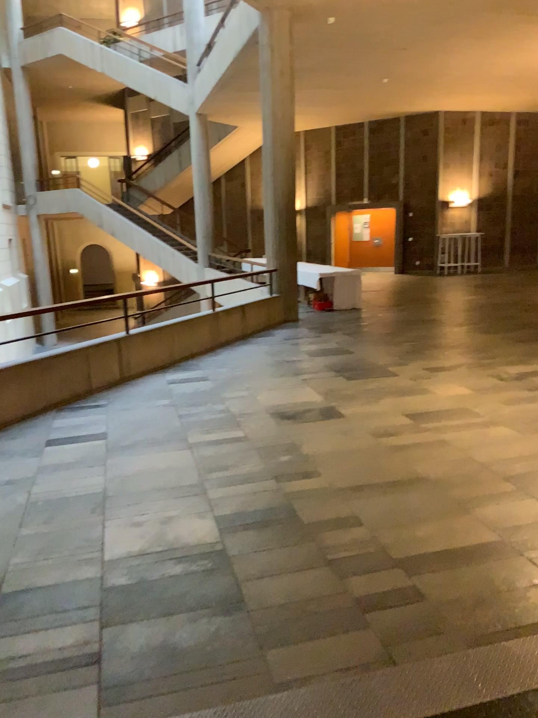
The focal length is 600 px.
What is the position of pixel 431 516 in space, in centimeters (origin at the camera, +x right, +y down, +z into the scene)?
(89, 89, 323)

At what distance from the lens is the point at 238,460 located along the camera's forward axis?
13.5ft

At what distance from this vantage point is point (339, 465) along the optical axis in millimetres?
3943

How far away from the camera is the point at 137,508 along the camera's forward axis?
3434 mm

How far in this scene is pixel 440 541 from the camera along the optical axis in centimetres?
298

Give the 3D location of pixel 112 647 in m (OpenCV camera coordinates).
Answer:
(-0.60, 1.14, 2.30)

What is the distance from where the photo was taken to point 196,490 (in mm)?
3641

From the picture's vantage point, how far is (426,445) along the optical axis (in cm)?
423

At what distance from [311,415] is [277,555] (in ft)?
7.03

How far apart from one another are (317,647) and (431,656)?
0.42 metres

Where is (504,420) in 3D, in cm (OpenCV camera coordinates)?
(186, 55, 468)

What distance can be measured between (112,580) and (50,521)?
76 centimetres

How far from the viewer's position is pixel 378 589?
262 cm

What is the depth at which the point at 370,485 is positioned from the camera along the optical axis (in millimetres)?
3633

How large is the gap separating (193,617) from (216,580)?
267mm

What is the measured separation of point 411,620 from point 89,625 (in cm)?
131

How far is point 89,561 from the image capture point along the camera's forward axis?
114 inches
